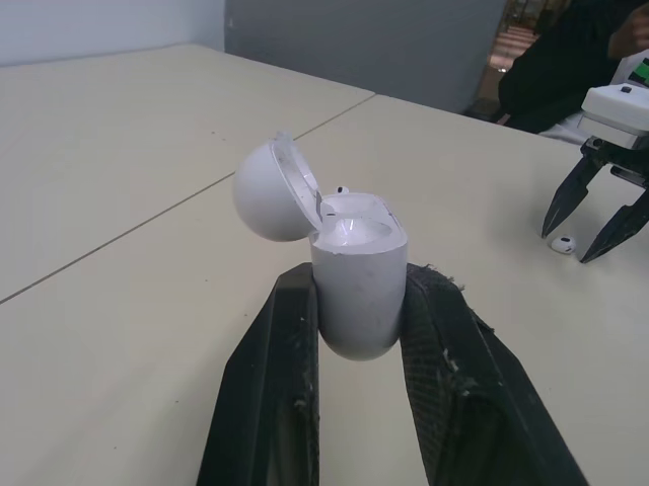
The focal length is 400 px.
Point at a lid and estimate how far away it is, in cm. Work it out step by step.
Position in the image: (266, 191)
Opposite edges: (252, 152), (300, 238)
Apparent size = √((300 − 252)² + (238 − 152)²) = 98 px
Physical size ≈ 2.0 cm
Distance = focal length × physical size ÷ apparent size = 400 × 2.0 ÷ 98 = 8.2 cm
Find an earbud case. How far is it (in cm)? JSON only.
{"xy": [358, 294], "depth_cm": 7.6}
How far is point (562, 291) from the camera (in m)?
0.275
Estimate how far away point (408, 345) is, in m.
0.080
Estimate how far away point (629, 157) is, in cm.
27.4
